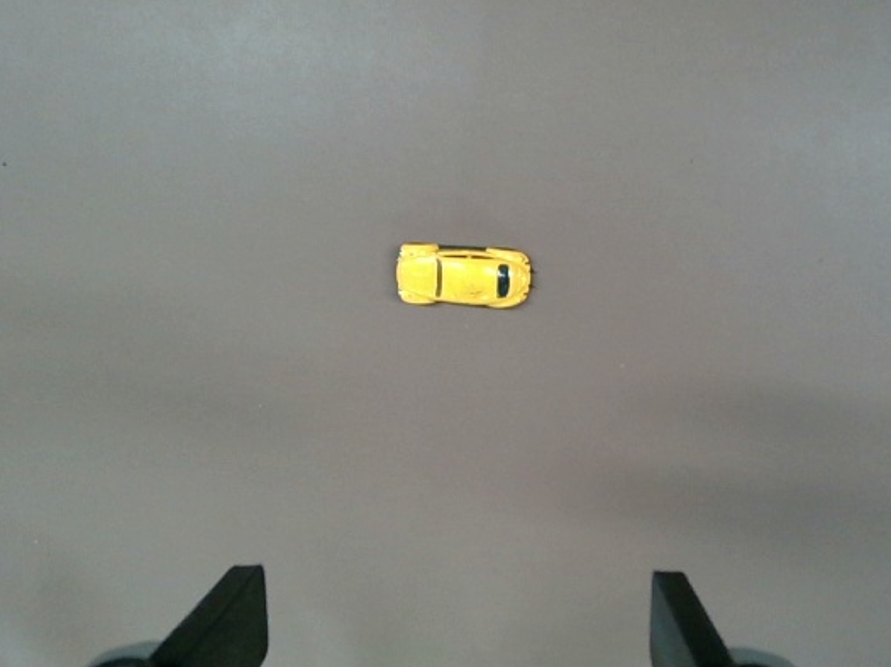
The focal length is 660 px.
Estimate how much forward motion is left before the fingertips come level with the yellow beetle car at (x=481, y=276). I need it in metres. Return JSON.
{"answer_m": 0.352}

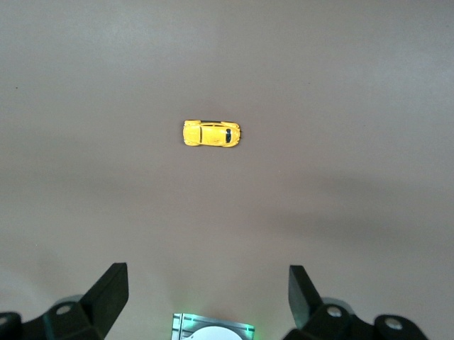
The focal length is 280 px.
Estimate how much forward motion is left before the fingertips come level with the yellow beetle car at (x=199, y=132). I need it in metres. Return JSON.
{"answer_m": 0.346}

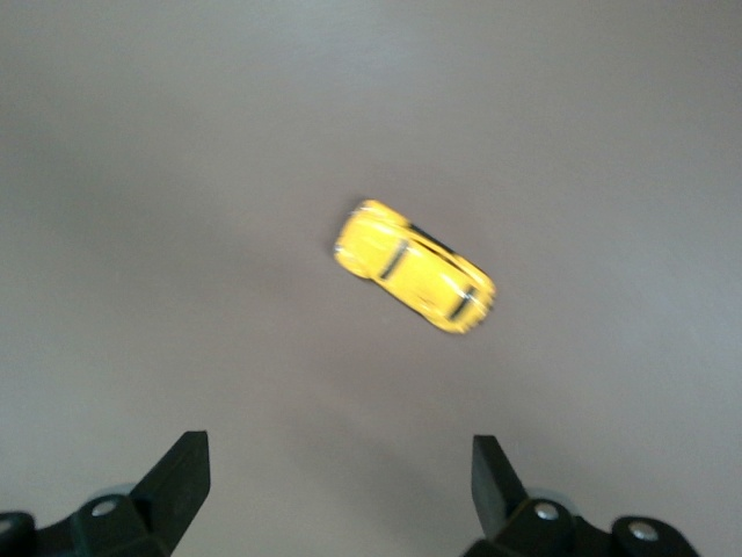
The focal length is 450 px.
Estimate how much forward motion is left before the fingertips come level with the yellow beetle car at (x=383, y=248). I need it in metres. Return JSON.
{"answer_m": 0.111}

